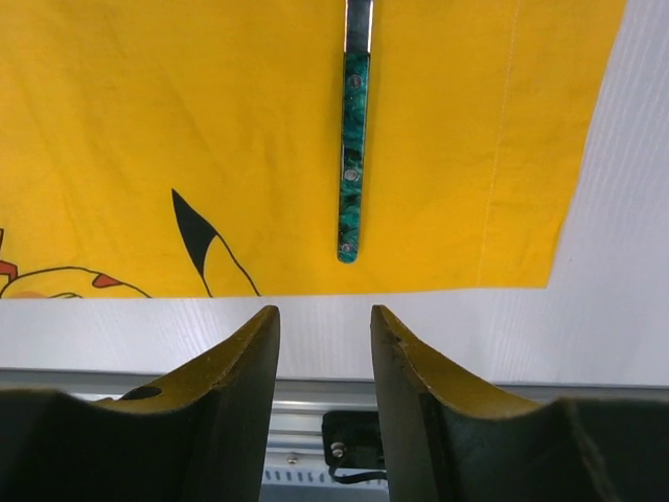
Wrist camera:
Query: distance left right from fingers to the yellow cloth at 136,99? Use a full sentence.
Result: The lateral shift required before the jaws line up with the yellow cloth at 136,99 is 9.5 cm left.
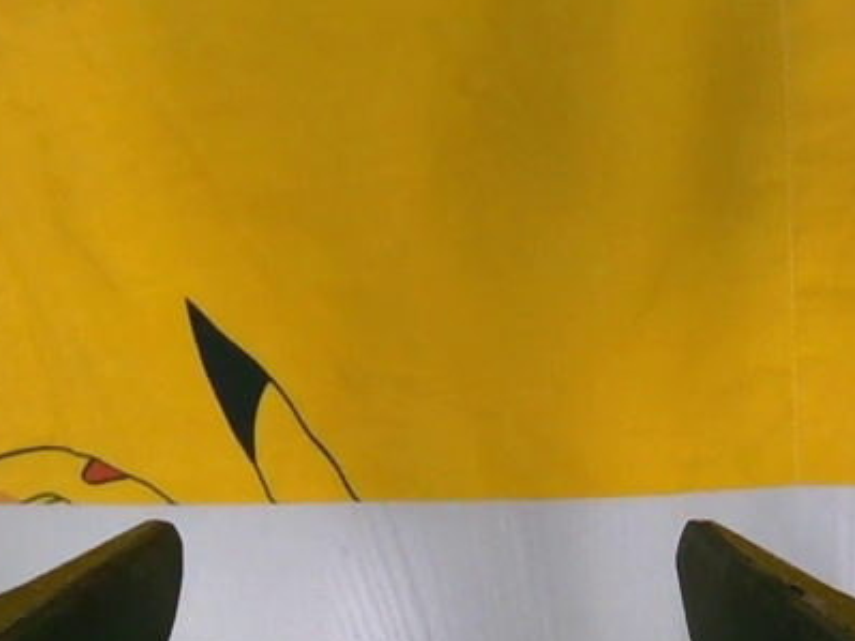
Query: distance left right from fingers to the yellow cloth at 564,196? Use a full sentence.
Result: The lateral shift required before the jaws line up with the yellow cloth at 564,196 is 3.4 cm right.
